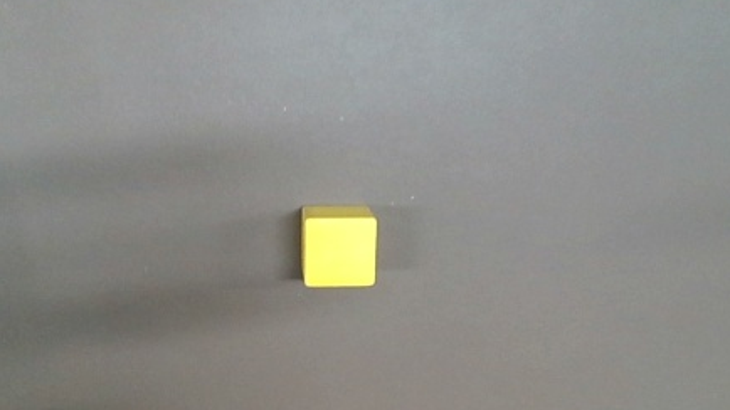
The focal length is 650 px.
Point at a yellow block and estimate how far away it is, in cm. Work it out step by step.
Position in the image: (337, 232)
Edges: (338, 207), (338, 286)
Size in the image = 286 - 207 = 79 px
Physical size ≈ 5.7 cm
Depth = focal length × physical size / size in the image = 650 × 5.7 / 79 = 46.9 cm
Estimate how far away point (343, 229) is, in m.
0.456
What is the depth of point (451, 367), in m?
0.538
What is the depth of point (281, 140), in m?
0.477
